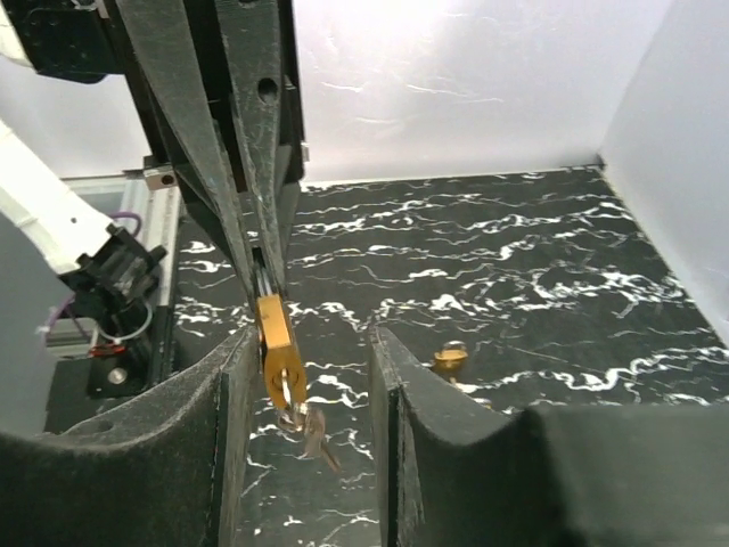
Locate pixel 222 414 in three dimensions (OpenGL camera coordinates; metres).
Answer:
(-0.030, -0.029, -0.101)

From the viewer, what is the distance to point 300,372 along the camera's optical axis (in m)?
0.153

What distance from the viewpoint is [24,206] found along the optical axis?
0.438 metres

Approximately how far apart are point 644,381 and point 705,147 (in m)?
0.340

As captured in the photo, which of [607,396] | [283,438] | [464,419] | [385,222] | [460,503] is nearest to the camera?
[460,503]

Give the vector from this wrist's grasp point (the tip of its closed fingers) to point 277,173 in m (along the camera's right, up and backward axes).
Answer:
(-0.020, 0.060, -0.052)

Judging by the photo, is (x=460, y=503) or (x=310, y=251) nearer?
(x=460, y=503)

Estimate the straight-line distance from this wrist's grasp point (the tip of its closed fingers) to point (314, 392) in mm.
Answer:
439

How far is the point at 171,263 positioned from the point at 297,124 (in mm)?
508

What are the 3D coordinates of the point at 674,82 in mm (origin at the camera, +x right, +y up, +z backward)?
(450, 277, -739)

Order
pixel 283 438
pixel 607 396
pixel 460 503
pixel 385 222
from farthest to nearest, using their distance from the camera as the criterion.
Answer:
pixel 385 222 > pixel 607 396 > pixel 283 438 > pixel 460 503

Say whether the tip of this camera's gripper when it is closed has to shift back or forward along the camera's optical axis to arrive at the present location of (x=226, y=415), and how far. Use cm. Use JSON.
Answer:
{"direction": "back", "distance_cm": 4.4}

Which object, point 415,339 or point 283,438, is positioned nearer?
point 283,438

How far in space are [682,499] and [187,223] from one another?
0.765 metres

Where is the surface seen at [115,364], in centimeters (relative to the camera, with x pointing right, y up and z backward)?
(-29.3, -10.7, -56.3)

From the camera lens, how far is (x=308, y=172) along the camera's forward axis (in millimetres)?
829

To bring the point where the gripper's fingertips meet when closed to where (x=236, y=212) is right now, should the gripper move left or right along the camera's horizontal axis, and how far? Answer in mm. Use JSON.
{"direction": "left", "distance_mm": 33}

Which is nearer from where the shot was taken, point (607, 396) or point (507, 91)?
point (607, 396)

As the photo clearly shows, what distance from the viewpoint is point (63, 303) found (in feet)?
2.049

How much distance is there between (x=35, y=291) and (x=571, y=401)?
2.282 feet

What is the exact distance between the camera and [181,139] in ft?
0.592

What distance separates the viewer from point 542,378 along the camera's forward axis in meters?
0.604

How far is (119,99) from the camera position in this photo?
2.299 feet

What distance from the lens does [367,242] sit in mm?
731

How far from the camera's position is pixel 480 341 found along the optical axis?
0.633 metres

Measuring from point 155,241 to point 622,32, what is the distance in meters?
0.756

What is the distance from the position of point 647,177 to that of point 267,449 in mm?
713
